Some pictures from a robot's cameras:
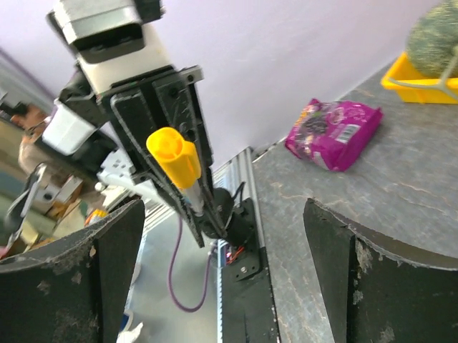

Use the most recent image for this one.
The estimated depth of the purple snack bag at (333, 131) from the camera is 0.523 metres.
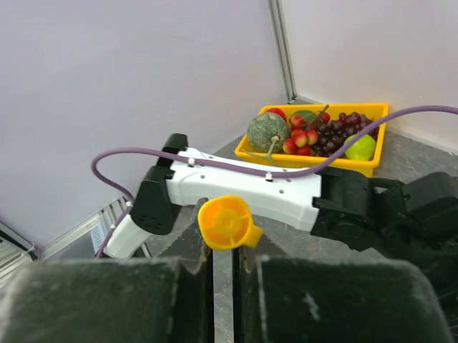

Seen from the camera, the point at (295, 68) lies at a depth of 0.992 metres.
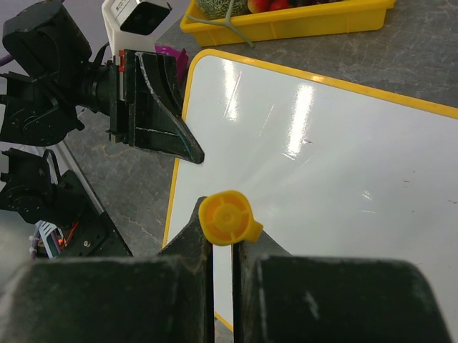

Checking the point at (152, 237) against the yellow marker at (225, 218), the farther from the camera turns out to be the point at (152, 237).
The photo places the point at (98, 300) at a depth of 0.033 metres.
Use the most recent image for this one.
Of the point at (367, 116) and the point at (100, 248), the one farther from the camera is the point at (100, 248).
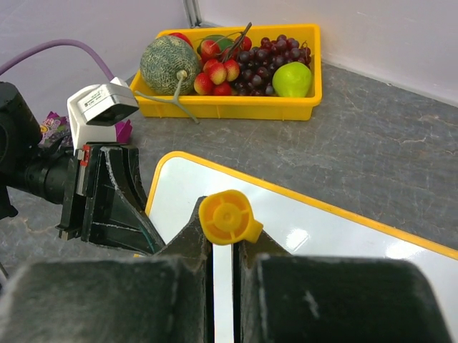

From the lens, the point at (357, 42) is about 0.574 metres away.
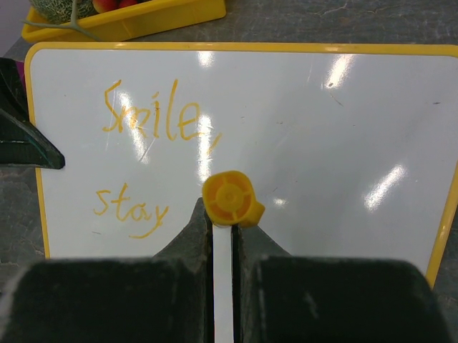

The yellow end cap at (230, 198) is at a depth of 0.091 metres.
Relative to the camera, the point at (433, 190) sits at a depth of 0.171 metres.
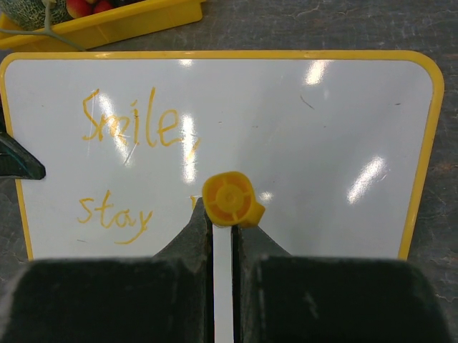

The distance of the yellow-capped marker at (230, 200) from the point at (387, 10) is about 0.485 metres.
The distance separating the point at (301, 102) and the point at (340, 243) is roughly 0.106 metres.
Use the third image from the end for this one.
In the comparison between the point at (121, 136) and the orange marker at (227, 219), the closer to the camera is the orange marker at (227, 219).
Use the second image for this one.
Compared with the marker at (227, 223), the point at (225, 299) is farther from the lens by 0.472 metres.
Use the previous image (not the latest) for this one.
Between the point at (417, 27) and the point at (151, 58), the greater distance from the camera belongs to the point at (417, 27).
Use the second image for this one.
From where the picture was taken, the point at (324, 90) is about 0.932 metres away.
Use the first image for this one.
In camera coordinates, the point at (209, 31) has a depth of 0.640 metres.
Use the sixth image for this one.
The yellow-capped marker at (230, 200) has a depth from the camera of 0.092 metres.
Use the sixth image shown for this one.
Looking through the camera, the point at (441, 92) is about 0.166 metres away.
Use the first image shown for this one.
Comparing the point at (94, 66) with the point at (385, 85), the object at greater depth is the point at (385, 85).
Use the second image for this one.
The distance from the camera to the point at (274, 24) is 0.912 metres.
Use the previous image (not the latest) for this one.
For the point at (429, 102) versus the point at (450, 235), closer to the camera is the point at (429, 102).
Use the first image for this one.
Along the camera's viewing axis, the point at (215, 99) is 0.744 metres out.
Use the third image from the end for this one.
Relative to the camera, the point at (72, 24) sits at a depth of 0.597 metres.
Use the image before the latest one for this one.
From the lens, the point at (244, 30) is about 0.460 metres away.
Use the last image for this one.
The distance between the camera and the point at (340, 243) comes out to 0.204 metres.
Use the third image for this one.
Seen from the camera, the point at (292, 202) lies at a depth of 0.244 metres.
